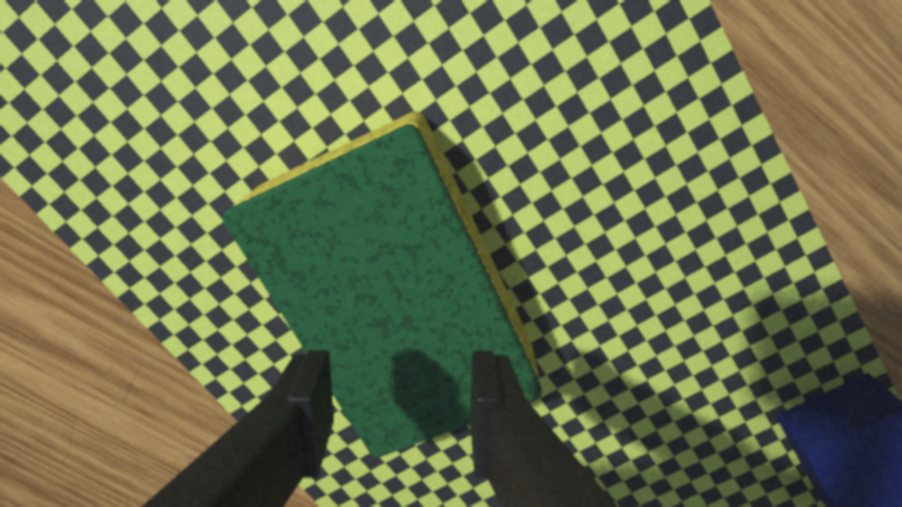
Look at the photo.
> What's the left-right and up-down distance between where the gripper is pointing and the sponge at pixel column 385, row 282 (meters)?
left: 0.007m, up: 0.014m
> Should the end effector go left or right so it's aligned with the block at pixel column 850, row 444?
A: right
B: left
A: right
> What planar move lines the claw up with the point at column 859, row 495, no forward motion?
A: left: 0.175m, up: 0.082m
B: left: 0.175m, down: 0.082m
C: right: 0.175m, up: 0.082m
D: right: 0.175m, down: 0.082m
D: right: 0.175m, down: 0.082m
> Check which is nearer my gripper tips — the point at column 854, row 296 or the point at column 245, row 337.
A: the point at column 854, row 296
B: the point at column 245, row 337
B: the point at column 245, row 337
> tcp to the block at pixel column 850, row 444 along the approach axis, how far
A: 0.065m
B: 0.045m
B: 0.045m
> How far in the gripper's pointing direction does the sponge at pixel column 385, row 282 lie beyond the fingertips?
A: 0.038m
B: 0.124m
C: 0.021m
D: 0.069m
A: 0.038m
